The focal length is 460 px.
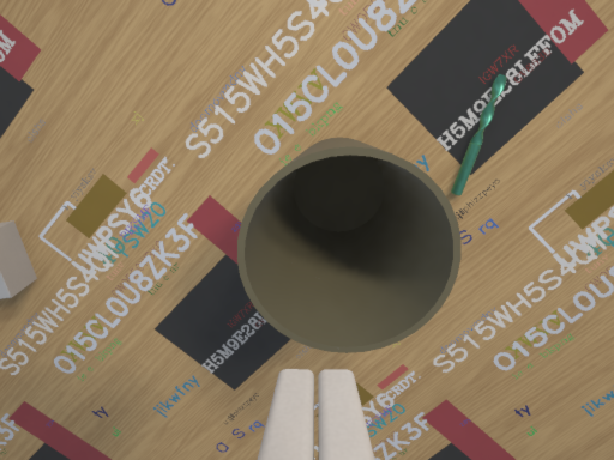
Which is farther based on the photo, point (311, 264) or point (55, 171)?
point (55, 171)

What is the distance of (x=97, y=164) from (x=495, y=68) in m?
0.24

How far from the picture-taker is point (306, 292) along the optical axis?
0.23 metres

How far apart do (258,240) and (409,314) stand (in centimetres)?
7.3

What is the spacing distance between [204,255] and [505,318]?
0.21m

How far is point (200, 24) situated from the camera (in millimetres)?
259

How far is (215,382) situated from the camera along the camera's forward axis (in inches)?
13.43

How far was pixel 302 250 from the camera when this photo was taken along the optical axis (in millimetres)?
257

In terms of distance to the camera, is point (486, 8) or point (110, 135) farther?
point (110, 135)

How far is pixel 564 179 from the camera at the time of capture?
0.28 meters

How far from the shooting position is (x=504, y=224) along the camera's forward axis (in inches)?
11.53

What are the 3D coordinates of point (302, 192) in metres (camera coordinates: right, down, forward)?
(-0.003, -0.023, 0.285)

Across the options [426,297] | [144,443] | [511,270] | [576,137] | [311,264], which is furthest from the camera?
[144,443]

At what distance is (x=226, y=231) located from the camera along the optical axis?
11.82 inches

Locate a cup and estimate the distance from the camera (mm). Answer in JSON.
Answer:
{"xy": [349, 248], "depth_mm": 273}

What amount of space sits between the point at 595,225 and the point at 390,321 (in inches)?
6.88

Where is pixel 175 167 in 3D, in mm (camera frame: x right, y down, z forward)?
(-81, -39, 287)

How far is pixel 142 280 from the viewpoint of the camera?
0.31m
